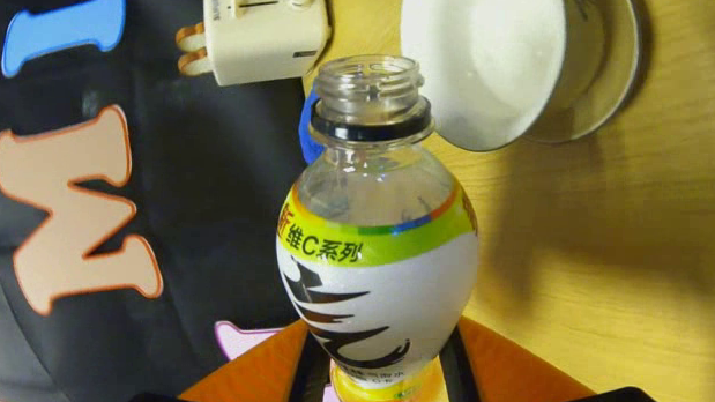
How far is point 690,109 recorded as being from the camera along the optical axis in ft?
0.259

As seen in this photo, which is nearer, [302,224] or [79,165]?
[302,224]

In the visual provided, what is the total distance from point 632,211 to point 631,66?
0.062 meters

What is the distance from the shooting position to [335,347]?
102mm

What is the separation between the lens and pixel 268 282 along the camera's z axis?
1.969 feet

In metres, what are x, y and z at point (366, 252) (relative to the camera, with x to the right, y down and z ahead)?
(0.002, 0.013, 0.082)

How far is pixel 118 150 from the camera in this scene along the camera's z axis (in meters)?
0.509

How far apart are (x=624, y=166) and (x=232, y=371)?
0.157 m

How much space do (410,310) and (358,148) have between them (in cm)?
4.7

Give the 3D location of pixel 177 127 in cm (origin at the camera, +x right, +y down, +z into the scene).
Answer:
(-30.3, -13.2, 55.3)

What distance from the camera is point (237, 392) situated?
3.40 inches

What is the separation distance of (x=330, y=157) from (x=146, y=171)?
559mm

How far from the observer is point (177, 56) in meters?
0.552

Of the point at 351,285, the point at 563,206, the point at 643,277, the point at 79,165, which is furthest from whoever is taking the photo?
the point at 79,165

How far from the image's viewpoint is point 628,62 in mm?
90

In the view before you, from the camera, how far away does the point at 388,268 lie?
8.2cm

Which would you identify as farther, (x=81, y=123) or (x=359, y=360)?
(x=81, y=123)

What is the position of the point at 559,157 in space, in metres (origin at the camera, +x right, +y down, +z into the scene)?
(0.088, -0.020, 0.143)

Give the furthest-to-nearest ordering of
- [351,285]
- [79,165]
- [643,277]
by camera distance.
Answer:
[79,165], [643,277], [351,285]

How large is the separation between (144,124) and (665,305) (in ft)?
2.188

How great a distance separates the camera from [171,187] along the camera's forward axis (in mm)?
548

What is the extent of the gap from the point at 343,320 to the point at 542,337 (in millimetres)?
146
